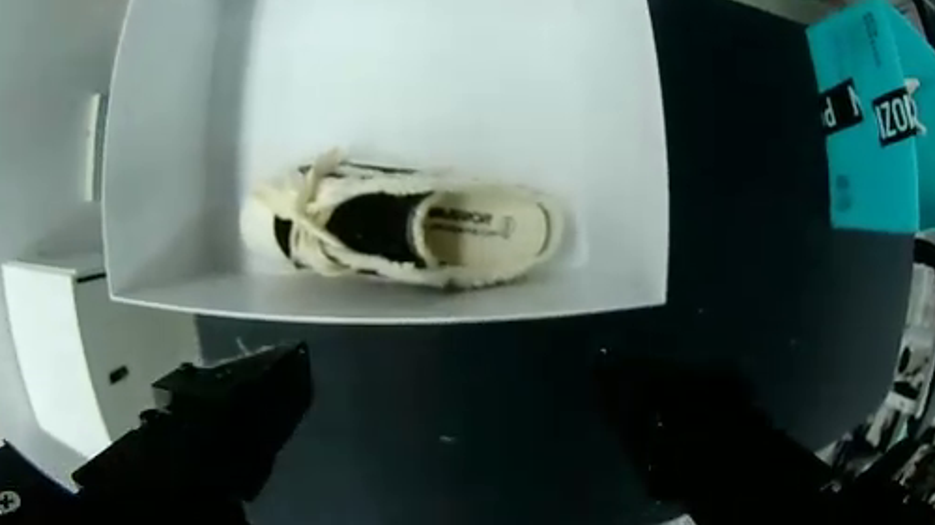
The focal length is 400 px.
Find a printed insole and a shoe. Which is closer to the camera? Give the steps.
Printed insole: at (474, 228), depth ~ 31.9 cm
Shoe: at (341, 219), depth ~ 28.1 cm
Compare the depths: 28.1 < 31.9
Closer: shoe
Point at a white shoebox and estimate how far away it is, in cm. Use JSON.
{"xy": [453, 23], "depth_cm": 34.1}
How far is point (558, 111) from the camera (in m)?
0.343
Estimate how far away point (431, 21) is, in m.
0.341
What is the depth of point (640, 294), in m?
0.222
